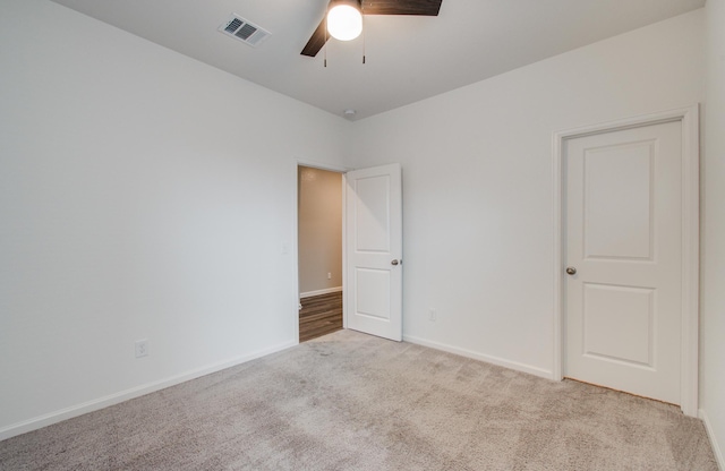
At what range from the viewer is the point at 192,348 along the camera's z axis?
2.74 meters

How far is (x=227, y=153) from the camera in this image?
2986 millimetres

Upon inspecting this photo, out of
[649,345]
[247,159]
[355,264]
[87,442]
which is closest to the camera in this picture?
[87,442]

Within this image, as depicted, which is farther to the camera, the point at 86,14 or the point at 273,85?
the point at 273,85

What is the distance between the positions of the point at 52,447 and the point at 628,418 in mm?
3606

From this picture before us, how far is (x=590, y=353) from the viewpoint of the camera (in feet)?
8.48

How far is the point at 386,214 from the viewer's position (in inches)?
145

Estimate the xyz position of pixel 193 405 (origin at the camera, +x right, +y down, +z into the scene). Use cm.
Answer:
(-123, 124, 230)

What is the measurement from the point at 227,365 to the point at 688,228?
148 inches

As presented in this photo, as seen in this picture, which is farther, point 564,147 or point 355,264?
point 355,264

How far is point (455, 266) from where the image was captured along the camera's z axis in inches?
128

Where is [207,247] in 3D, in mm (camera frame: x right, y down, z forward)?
(-1396, 107, 2846)

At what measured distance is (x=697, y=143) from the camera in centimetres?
209

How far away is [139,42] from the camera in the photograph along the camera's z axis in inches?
96.3

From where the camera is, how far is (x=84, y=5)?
2.11 m

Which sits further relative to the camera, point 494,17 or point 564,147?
point 564,147

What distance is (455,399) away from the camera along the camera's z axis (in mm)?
2371

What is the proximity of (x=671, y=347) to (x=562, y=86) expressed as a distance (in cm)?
214

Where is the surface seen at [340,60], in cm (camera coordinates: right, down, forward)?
(-19, -151, 272)

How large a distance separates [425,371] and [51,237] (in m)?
2.99

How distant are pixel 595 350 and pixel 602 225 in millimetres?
1013

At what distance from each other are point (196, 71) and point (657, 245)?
3.94 m

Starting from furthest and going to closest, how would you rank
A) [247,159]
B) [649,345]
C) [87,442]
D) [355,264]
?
[355,264], [247,159], [649,345], [87,442]
